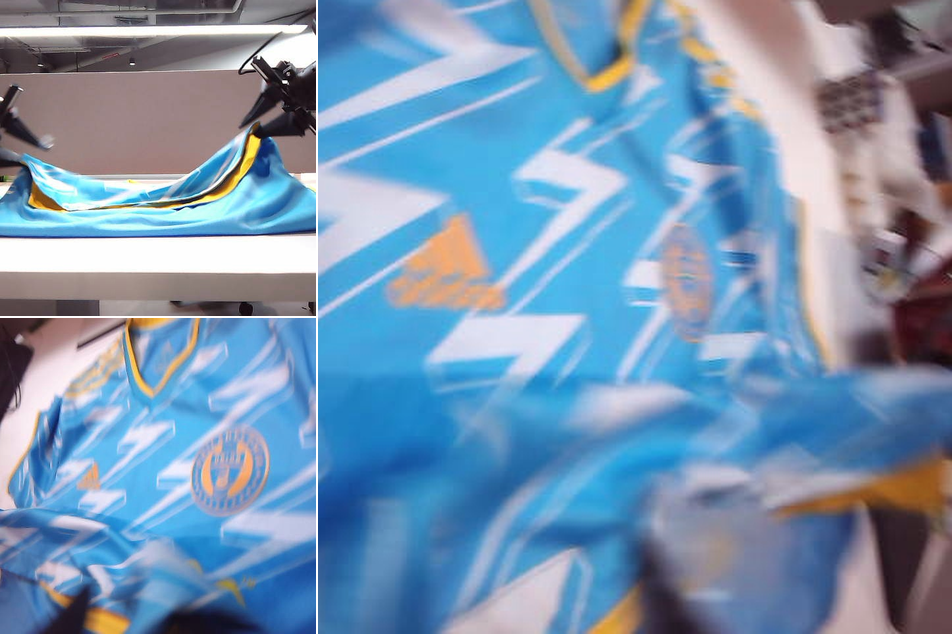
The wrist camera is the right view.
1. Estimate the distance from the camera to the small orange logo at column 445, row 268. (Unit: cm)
22.8cm
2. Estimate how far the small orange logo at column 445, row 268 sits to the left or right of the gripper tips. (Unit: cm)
3.5cm left
